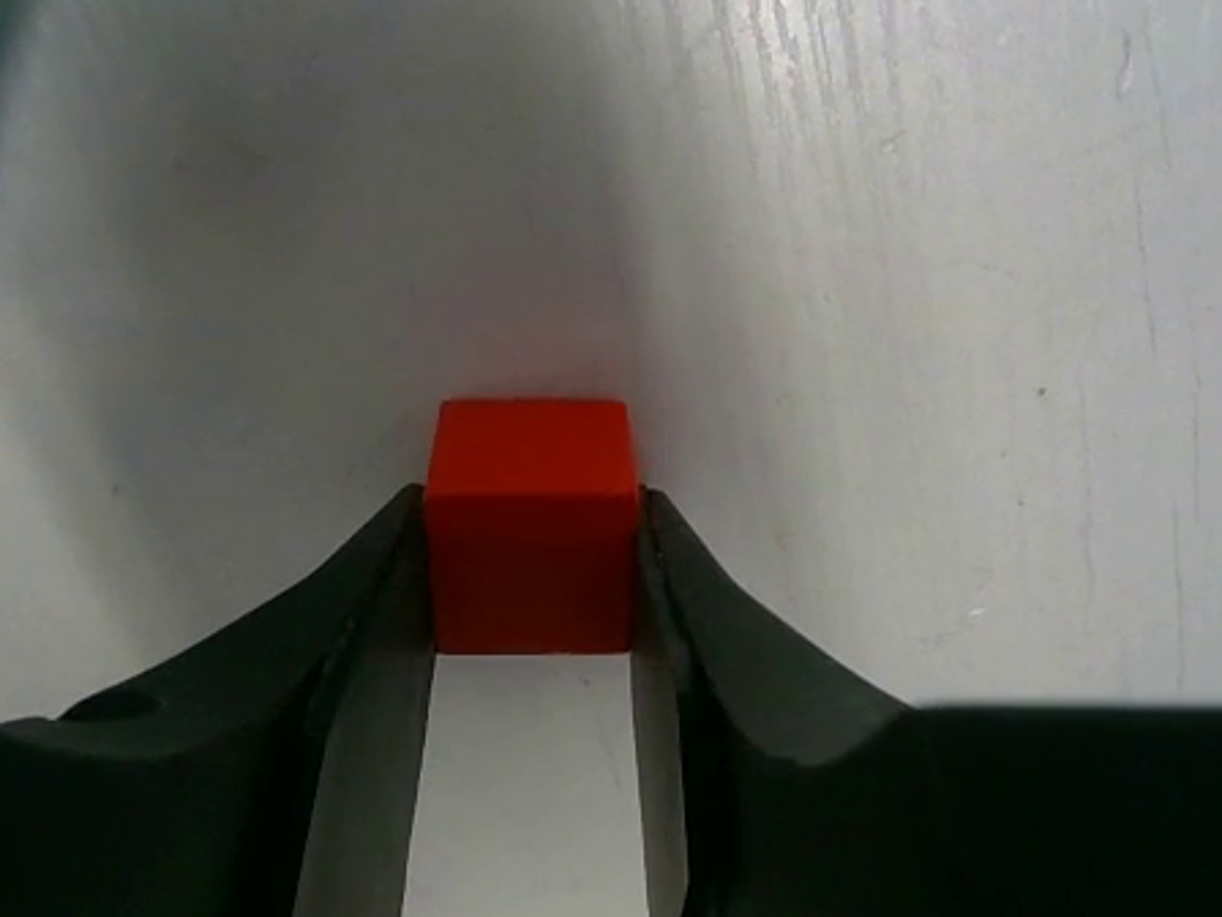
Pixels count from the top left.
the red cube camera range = 12.9 cm.
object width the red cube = 2.5 cm.
